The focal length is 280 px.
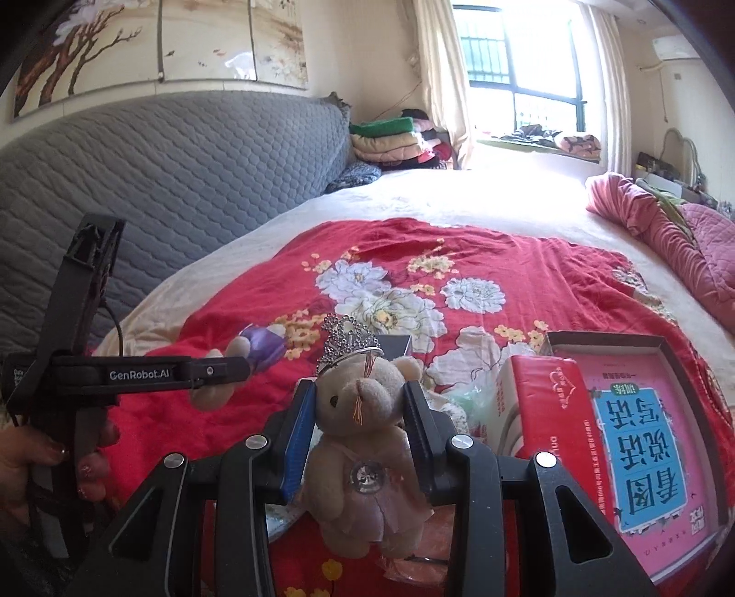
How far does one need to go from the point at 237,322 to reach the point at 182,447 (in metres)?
0.22

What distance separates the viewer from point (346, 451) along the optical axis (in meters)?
0.11

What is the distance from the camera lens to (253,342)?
207 mm

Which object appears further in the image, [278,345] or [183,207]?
[183,207]

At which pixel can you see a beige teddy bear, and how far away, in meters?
[363, 468], 0.104 meters

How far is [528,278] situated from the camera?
0.45m

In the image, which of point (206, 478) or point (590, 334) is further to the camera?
point (590, 334)

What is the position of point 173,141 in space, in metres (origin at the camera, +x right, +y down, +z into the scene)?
(-0.539, -0.496, 0.566)

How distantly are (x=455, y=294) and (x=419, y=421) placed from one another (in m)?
0.37

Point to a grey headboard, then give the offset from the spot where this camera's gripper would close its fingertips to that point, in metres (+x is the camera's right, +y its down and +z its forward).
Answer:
(161, 160), offset (-0.546, -0.453, 0.411)

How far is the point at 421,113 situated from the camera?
213.8 cm

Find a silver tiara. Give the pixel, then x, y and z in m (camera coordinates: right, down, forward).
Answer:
[349,344], at (-0.006, 0.014, 0.131)

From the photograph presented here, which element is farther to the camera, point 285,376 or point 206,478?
point 285,376

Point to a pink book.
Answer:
(652,436)

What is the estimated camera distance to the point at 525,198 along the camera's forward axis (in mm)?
935

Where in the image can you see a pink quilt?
(666, 239)

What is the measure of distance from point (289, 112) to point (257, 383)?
1303 mm

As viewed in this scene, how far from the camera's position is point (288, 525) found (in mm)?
159

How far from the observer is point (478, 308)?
15.35 inches

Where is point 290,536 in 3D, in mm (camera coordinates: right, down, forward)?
(-56, 172, 165)

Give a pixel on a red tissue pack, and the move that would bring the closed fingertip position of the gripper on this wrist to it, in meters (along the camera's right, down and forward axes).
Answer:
(546, 413), offset (0.117, 0.027, 0.017)

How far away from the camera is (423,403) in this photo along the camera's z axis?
3.90 inches

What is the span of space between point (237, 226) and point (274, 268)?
0.41 metres
